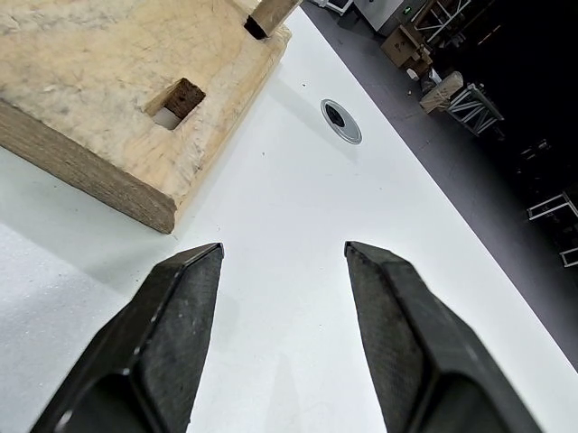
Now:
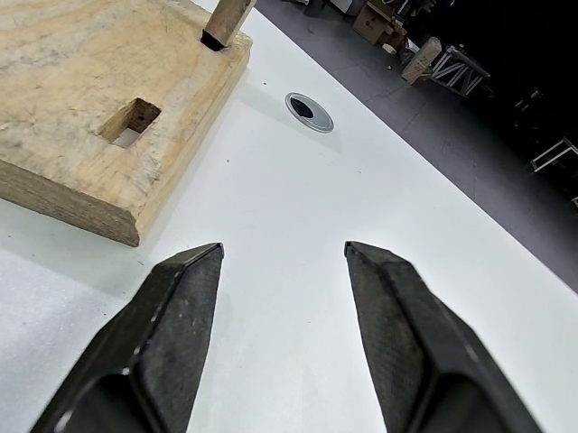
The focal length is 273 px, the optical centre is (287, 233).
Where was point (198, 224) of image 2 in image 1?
[223, 214]
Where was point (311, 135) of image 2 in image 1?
[340, 145]
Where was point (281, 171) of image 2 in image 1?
[308, 176]
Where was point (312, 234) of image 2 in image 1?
[330, 245]
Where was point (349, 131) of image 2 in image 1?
[375, 148]
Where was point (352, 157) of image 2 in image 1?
[375, 174]
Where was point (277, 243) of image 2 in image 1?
[297, 248]
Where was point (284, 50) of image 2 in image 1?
[324, 56]
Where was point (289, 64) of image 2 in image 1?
[327, 70]
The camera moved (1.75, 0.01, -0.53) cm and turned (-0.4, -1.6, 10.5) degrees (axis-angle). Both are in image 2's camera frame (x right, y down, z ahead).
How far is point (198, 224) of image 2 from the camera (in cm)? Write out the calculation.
Same point in image 1: (223, 214)
Lens distortion: small
Corrected for the turn = (223, 214) rotated by (0.4, 1.6, -10.5) degrees = (228, 223)
Parallax in x = 228 - 198 = 30 px
Pixels from centre = 228 - 287 = -59 px
Depth = (focal length × move right - pixels from centre × move ahead) / parallax = (273 × 1.75 - (-59) × (-0.53)) / 30 = (477.75 - 31.27) / 30 = 446.48 / 30 = 14.9 cm
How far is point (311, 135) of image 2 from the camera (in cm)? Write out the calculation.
Same point in image 1: (340, 145)
Lens distortion: small
Corrected for the turn = (340, 145) rotated by (0.4, 1.6, -10.5) degrees = (331, 134)
Parallax in x = 331 - 311 = 20 px
Pixels from centre = 331 - 287 = 44 px
Depth = (focal length × move right - pixels from centre × move ahead) / parallax = (273 × 1.75 - 44 × (-0.53)) / 20 = (477.75 - (-23.32)) / 20 = 501.07 / 20 = 25.1 cm
